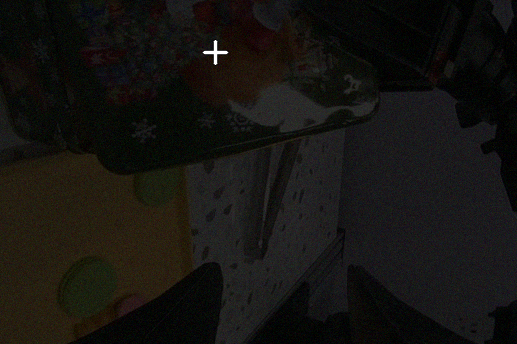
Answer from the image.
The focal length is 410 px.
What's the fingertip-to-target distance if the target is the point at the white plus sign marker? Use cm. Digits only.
12.7

